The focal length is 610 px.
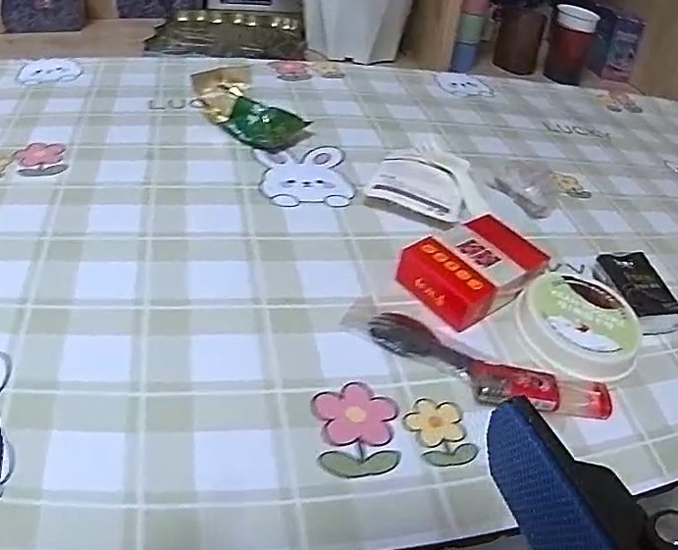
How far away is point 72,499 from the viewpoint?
222 mm

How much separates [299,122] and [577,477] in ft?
1.453

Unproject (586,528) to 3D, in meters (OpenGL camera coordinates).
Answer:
(0.038, -0.037, -0.079)

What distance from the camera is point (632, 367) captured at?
0.334m

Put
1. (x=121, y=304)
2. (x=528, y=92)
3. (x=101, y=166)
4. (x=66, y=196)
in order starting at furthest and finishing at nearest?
1. (x=528, y=92)
2. (x=101, y=166)
3. (x=66, y=196)
4. (x=121, y=304)

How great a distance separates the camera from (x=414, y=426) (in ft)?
0.944

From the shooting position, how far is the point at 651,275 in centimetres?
39.3

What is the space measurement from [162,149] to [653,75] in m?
0.815

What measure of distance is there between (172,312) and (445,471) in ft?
0.542

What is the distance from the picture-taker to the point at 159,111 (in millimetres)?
509

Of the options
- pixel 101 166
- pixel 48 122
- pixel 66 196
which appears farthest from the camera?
pixel 48 122

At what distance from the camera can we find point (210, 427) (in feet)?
0.874

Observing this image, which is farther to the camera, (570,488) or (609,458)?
(609,458)

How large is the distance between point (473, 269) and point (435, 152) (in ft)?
0.533

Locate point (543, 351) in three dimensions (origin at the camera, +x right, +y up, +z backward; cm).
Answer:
(11.8, -4.4, -33.1)

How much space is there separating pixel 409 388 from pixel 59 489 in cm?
17.6

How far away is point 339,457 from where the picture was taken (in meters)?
0.267

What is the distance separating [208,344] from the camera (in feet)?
1.006

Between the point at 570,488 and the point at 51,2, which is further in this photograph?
the point at 51,2

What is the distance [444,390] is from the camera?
309 mm

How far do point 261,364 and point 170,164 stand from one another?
20.6 centimetres

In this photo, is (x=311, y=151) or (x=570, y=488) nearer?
(x=570, y=488)

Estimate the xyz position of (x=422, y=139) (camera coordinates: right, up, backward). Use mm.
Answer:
(78, 121, -537)
